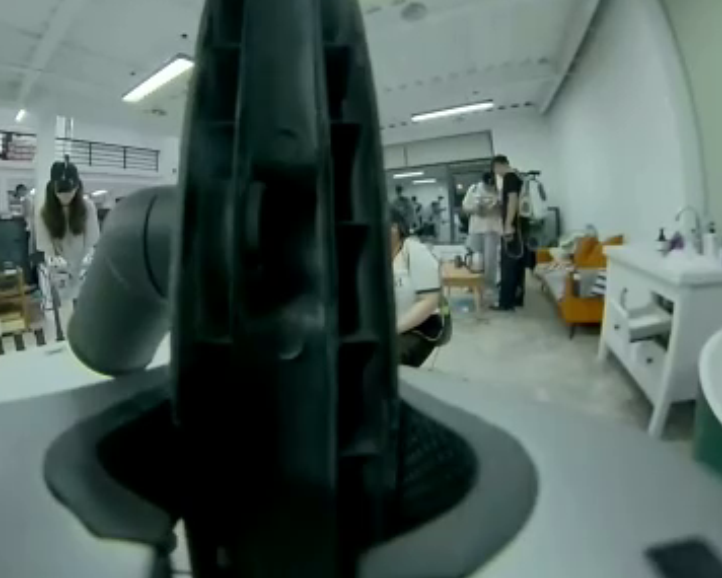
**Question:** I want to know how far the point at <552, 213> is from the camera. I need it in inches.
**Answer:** 191.0 in

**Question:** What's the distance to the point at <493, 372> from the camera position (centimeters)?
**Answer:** 215.5 cm

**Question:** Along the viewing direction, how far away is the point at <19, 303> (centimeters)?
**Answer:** 216.7 cm

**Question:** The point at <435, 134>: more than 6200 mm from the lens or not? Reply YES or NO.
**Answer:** NO

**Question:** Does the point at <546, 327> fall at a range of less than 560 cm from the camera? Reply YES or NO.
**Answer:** YES

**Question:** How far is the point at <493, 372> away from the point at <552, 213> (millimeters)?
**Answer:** 3957 mm

